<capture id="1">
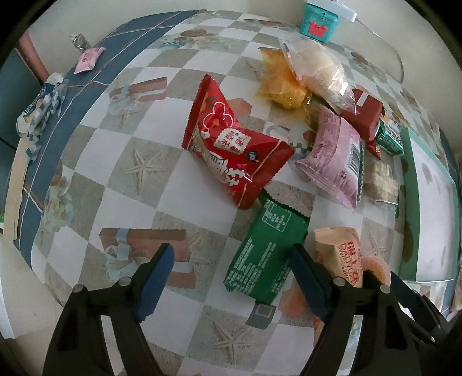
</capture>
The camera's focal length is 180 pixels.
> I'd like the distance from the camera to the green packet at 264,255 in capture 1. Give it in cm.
11.4 cm
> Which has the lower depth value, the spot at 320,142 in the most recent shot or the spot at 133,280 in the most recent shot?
The spot at 133,280 in the most recent shot
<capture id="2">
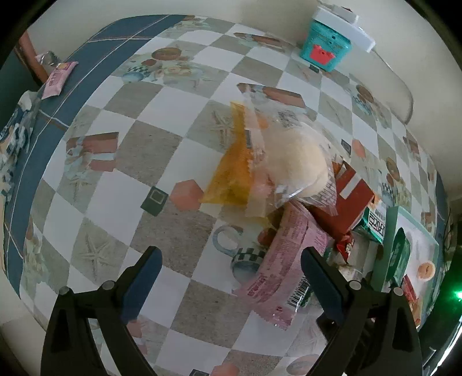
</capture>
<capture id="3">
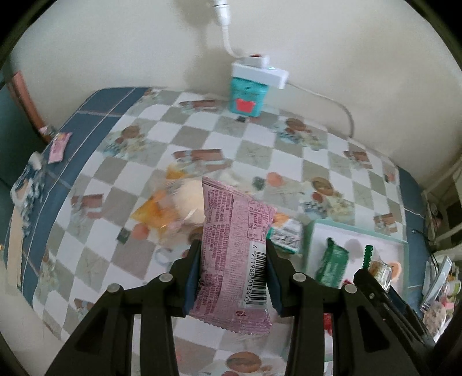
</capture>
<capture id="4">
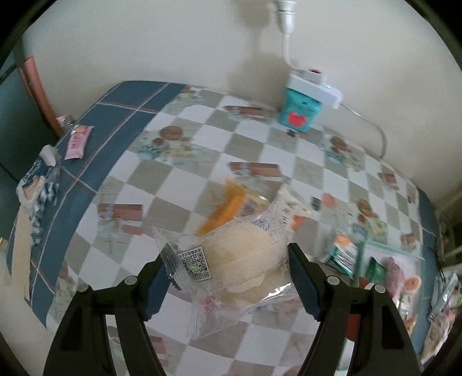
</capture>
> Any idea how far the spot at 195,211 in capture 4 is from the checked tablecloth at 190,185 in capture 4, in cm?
4.4 cm
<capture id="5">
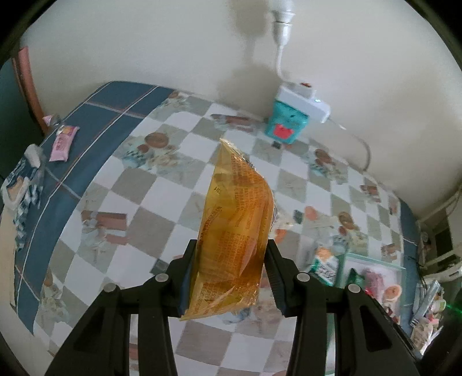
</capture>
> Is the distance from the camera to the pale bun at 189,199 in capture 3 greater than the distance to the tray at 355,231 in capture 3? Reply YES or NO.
NO
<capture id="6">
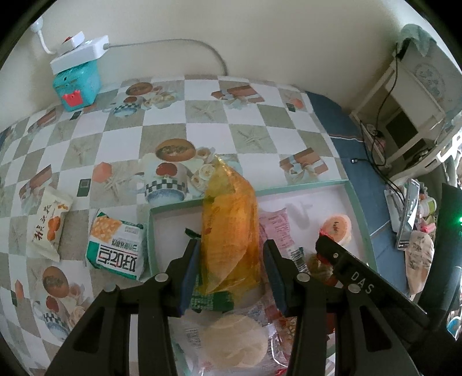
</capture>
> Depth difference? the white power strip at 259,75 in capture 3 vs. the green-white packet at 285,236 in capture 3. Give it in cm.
4.8 cm
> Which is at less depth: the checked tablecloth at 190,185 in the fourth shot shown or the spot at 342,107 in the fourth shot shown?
The checked tablecloth at 190,185 in the fourth shot shown
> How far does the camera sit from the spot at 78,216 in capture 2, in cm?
13.9 cm
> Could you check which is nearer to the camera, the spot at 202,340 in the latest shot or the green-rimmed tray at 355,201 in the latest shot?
The spot at 202,340 in the latest shot
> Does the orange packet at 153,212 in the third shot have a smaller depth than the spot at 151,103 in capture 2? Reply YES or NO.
NO
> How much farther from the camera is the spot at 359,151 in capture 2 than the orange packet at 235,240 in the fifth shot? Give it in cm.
10.6 cm
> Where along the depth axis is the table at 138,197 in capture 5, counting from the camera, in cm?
25.4 cm
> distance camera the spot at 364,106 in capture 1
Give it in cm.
14.4 cm
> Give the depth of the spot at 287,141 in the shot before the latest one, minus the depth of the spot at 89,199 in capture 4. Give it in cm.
13.4 cm
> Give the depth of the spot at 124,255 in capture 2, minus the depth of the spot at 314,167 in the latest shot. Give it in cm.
-12.5 cm
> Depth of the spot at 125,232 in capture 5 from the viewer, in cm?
22.5 cm
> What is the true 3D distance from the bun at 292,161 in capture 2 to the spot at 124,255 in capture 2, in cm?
16.1 cm
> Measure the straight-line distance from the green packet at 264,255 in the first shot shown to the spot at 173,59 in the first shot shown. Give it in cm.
28.0 cm
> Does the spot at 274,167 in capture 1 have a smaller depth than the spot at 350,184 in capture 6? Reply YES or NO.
YES
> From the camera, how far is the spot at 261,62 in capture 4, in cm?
30.8 cm
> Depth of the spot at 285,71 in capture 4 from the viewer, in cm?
30.8 cm
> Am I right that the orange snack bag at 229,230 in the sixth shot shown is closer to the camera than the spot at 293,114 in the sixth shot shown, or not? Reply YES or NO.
YES
